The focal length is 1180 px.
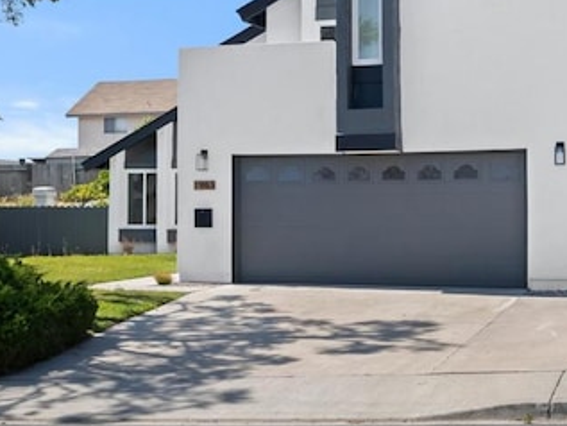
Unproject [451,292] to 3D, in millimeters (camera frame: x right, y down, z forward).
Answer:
(2597, 1227, 18250)

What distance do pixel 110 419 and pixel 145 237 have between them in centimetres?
2174

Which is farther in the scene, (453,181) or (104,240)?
(104,240)

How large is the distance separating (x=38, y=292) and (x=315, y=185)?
7.13 meters

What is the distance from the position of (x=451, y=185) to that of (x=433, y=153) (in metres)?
0.59

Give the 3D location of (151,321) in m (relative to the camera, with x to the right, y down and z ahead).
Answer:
(-1.80, 1.47, 16.09)

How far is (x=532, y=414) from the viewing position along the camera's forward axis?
9.95 m

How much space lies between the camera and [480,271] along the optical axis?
1893 cm

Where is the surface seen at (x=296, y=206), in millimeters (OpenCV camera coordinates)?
(213, -107, 19966)

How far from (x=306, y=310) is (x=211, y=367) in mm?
4046

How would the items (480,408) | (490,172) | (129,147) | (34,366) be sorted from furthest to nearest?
1. (129,147)
2. (490,172)
3. (34,366)
4. (480,408)

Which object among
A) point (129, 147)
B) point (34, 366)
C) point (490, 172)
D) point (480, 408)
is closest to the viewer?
point (480, 408)

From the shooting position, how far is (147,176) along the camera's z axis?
3187 cm

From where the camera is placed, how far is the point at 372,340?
1415cm

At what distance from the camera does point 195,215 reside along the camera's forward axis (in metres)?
20.3

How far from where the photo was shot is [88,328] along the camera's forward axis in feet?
48.0

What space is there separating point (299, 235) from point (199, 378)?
7824mm

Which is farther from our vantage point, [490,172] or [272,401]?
[490,172]

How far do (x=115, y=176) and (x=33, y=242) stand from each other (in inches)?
160

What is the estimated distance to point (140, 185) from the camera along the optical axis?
3204cm

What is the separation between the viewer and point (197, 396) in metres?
11.4

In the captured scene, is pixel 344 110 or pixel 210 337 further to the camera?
pixel 344 110

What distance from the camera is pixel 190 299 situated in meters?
18.1
